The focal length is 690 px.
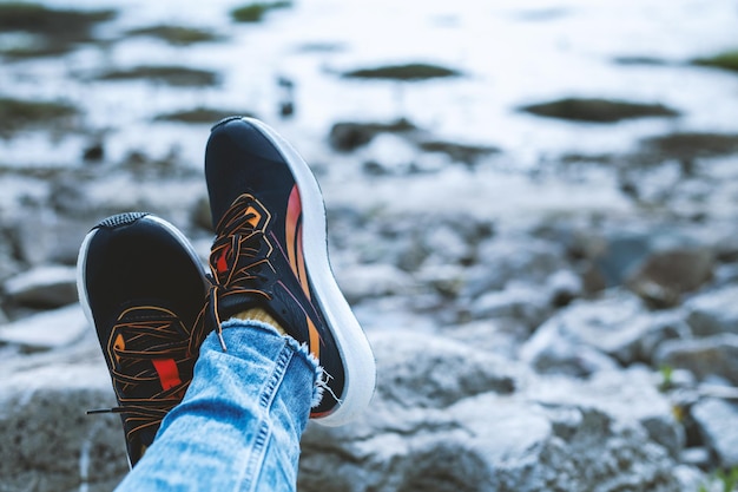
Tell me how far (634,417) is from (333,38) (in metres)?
19.0

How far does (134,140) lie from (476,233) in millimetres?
6493

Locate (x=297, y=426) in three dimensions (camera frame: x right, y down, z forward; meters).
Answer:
(-0.13, 0.32, 1.24)

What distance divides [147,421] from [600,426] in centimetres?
110

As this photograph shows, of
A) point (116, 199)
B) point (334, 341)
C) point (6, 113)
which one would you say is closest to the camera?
point (334, 341)

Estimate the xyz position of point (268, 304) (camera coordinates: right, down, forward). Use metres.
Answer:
(-0.21, 0.12, 1.44)

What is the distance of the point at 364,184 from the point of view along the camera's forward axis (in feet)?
26.9

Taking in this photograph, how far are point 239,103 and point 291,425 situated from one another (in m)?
12.2

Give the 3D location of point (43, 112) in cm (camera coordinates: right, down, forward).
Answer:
(-566, -231, 1197)

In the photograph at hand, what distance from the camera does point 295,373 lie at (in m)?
1.31

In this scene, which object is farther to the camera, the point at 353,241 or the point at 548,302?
the point at 353,241

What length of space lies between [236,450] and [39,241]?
13.1ft

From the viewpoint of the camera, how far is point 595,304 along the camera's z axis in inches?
133

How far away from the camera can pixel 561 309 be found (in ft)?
11.8

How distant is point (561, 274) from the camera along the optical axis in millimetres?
4047

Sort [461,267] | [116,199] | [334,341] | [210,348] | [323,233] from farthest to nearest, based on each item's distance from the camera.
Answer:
[116,199]
[461,267]
[323,233]
[334,341]
[210,348]

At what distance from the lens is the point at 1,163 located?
8.65 meters

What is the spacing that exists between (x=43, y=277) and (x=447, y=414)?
2.50m

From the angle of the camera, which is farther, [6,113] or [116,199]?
[6,113]

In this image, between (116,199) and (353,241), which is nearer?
(353,241)

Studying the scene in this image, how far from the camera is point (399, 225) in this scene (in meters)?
5.95

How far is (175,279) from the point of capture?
1.67 m

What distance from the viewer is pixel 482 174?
8531 millimetres
